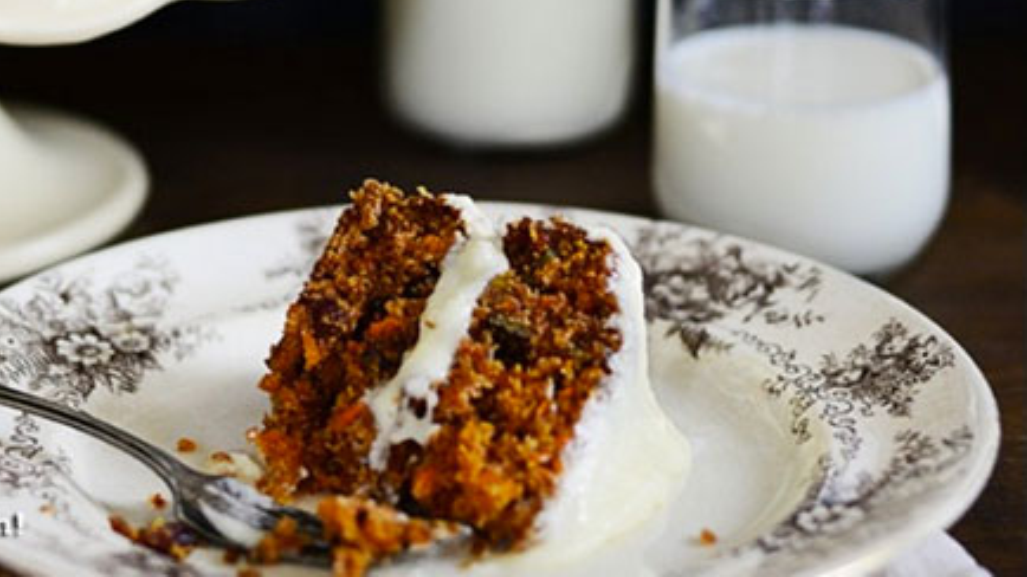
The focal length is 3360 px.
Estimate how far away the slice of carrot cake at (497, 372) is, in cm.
74.6
